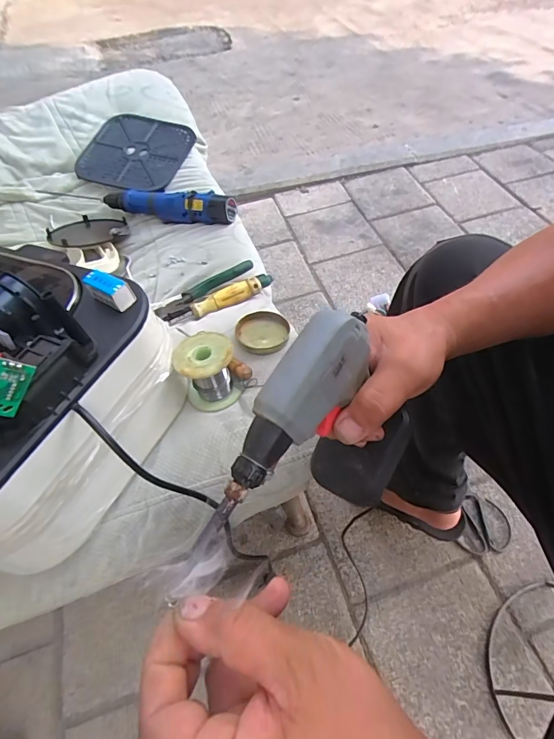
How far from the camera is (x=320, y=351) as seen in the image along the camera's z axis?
9.39 inches

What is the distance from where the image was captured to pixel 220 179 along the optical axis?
4.612 feet

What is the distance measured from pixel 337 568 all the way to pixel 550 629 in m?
0.353

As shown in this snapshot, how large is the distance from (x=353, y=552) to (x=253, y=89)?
6.657 feet

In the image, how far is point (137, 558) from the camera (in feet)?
1.400

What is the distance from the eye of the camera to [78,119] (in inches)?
35.75

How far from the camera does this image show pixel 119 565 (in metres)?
0.421

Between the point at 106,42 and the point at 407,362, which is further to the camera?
the point at 106,42

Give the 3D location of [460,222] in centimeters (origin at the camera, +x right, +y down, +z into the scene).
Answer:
(57.3, -45.8, 130.0)

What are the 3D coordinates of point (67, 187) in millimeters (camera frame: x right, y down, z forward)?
(-421, -366, 837)

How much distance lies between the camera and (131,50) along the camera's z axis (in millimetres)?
2169

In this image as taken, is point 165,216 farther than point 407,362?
Yes

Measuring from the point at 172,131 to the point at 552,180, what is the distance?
125.1cm

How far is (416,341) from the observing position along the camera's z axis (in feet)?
0.988

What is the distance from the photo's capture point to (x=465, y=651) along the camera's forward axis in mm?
675

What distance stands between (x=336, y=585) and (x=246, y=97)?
197.4 cm

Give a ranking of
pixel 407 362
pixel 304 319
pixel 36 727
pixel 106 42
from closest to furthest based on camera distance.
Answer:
pixel 407 362 → pixel 36 727 → pixel 304 319 → pixel 106 42

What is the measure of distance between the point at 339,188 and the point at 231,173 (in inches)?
14.77

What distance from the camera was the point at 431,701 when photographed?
0.641 m

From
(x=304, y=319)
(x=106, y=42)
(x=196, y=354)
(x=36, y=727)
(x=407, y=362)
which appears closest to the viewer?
(x=407, y=362)

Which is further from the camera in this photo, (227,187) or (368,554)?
(227,187)

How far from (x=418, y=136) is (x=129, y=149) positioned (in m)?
1.215

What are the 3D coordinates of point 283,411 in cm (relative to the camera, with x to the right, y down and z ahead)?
(0.4, 2.3, 22.7)
